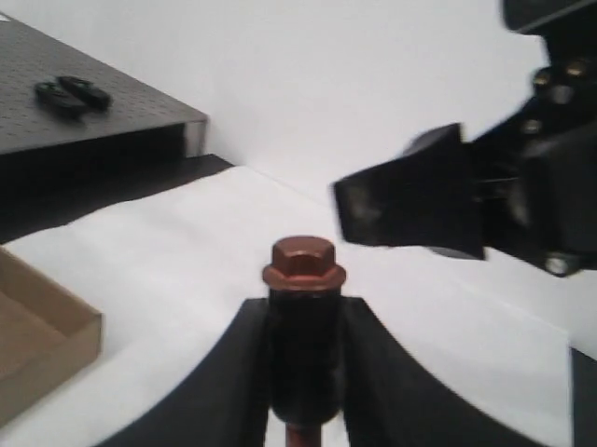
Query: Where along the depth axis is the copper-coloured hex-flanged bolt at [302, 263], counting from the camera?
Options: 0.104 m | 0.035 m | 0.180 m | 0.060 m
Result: 0.104 m
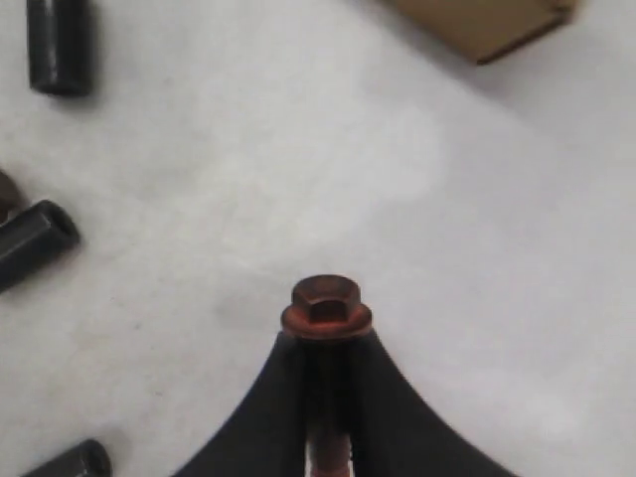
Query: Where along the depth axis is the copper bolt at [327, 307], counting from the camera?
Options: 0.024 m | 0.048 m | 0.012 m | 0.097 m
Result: 0.097 m
